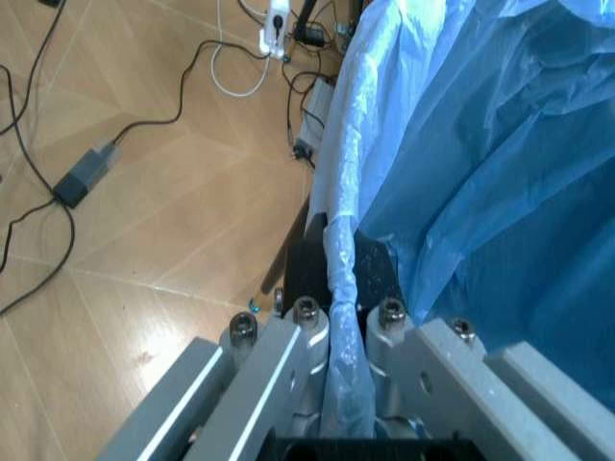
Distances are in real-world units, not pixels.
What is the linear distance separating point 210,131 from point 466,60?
0.95 metres

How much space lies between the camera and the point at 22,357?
67.5 cm

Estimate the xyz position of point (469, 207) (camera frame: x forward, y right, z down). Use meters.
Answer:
(0.213, 0.111, -0.012)

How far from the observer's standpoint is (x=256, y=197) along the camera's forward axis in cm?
98.9

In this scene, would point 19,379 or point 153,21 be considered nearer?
point 19,379

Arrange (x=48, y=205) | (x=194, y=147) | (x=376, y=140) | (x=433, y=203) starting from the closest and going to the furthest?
1. (x=376, y=140)
2. (x=433, y=203)
3. (x=48, y=205)
4. (x=194, y=147)

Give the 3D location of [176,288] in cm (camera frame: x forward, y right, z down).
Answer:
(82.6, -35.1, 11.3)

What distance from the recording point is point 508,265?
8.43 inches

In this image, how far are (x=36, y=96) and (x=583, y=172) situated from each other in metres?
1.17

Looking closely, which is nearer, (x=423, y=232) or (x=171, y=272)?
(x=423, y=232)

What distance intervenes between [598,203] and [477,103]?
0.265 feet

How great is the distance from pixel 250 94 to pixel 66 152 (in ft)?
1.86

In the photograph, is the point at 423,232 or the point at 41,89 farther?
the point at 41,89

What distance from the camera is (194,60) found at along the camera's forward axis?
3.528ft

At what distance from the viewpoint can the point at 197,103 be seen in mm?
1026

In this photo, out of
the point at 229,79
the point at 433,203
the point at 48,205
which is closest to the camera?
the point at 433,203

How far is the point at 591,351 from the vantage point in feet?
0.62

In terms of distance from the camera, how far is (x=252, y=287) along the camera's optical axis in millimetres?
894

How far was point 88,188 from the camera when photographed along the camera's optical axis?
821 mm

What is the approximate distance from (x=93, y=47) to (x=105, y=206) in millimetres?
427

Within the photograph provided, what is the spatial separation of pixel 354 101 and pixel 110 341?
0.83 meters

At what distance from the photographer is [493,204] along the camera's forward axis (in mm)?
205

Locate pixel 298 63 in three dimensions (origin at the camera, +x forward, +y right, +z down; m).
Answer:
(1.236, -0.037, -0.503)
